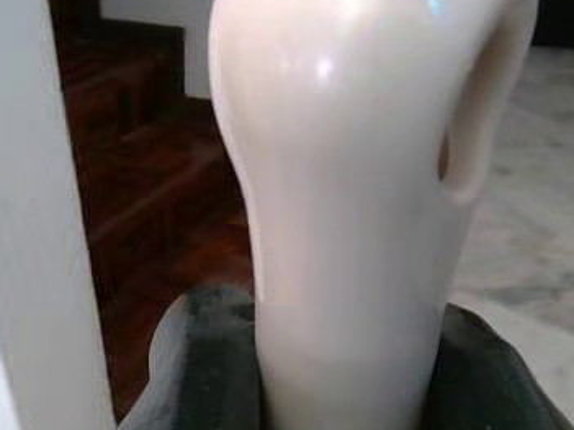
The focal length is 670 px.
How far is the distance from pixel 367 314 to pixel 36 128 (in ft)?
1.965

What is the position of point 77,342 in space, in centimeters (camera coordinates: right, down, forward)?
(-23.0, 14.1, 71.8)

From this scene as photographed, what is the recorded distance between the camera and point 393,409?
7.1cm

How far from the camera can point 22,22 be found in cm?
57.3

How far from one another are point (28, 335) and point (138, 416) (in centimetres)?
63.2

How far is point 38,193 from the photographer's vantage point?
2.045ft

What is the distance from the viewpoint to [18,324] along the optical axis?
2.055 ft

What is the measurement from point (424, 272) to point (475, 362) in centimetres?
1.5

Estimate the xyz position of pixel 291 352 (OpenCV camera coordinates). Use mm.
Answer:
(1, 14, 68)

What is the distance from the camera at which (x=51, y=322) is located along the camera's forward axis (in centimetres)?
67.1

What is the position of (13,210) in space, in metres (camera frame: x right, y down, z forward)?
(-0.246, -0.004, 0.598)

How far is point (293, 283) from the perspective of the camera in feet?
0.213

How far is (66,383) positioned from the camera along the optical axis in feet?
2.326

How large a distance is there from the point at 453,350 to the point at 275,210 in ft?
0.092

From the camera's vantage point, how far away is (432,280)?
6.5 cm

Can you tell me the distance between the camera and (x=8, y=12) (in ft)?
1.833

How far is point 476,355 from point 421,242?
19 millimetres
